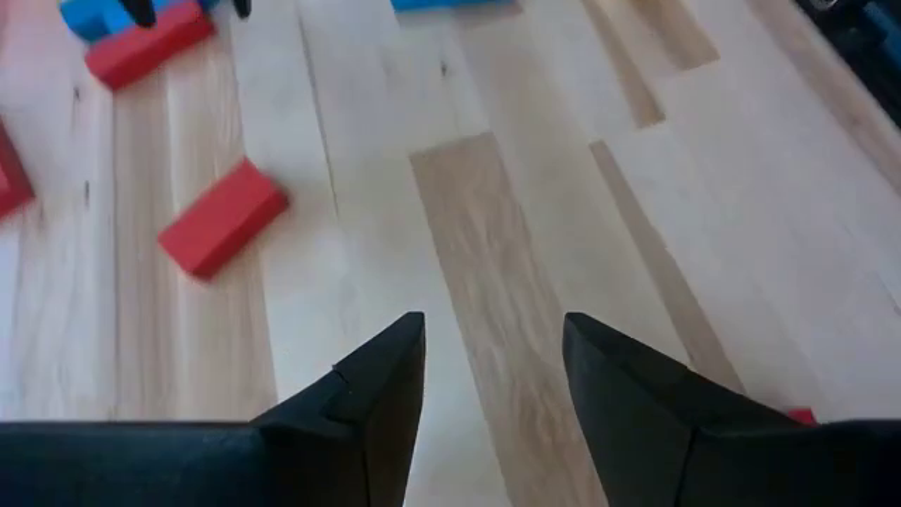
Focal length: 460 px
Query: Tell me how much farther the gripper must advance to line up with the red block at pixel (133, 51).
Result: around 20.1 cm
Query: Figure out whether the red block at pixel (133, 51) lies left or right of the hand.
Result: left
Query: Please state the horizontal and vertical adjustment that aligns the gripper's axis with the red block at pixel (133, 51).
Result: 20.5 cm to the left, then 8.0 cm up
